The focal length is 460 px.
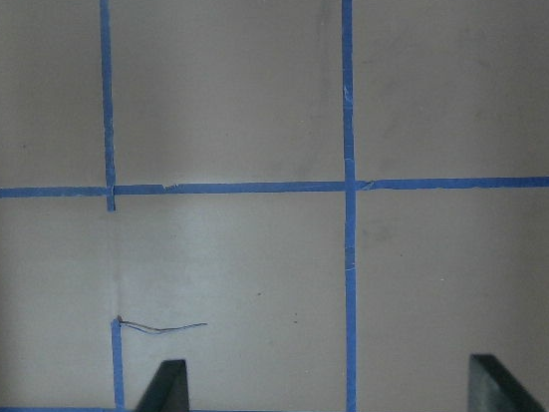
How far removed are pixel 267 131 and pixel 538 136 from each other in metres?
0.26

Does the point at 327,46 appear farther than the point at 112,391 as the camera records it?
No

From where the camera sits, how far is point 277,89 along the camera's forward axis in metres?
0.46

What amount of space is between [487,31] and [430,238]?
0.678 feet

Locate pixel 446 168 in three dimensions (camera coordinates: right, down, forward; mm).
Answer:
(169, -37, 449)

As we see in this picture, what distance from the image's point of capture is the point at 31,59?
1.584ft

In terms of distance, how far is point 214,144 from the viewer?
18.54 inches

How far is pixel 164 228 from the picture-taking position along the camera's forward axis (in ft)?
1.59

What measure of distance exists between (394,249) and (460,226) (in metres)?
0.07

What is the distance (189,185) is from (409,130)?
0.23 meters

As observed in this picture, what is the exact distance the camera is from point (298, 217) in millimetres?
469

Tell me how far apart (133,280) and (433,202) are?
31.9 cm

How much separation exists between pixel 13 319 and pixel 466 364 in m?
0.48

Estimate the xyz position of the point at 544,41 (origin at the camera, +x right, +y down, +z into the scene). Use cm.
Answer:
(25.7, -15.7, 43.0)

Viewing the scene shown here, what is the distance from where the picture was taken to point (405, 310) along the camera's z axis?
465mm

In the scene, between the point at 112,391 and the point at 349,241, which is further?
the point at 112,391

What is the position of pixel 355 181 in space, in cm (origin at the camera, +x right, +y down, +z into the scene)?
(8.1, -2.5, 46.0)

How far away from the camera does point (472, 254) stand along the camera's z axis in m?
0.45

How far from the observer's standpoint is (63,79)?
1.578 feet

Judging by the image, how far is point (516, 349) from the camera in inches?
17.99

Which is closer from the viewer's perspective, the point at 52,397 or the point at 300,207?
the point at 300,207
